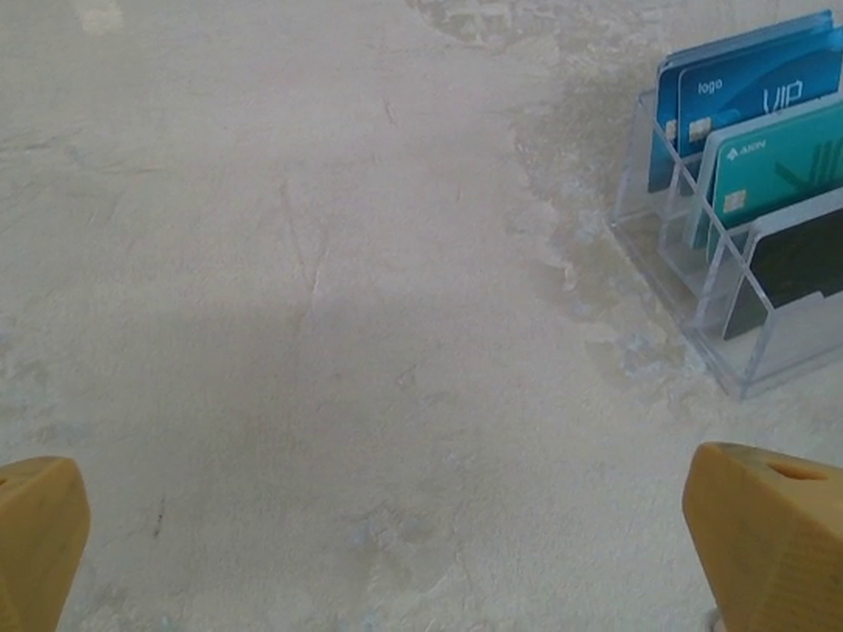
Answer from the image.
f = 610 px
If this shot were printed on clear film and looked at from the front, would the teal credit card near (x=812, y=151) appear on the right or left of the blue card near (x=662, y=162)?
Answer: Right.
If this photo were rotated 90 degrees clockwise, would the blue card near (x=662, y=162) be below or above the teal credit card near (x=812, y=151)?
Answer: Above.
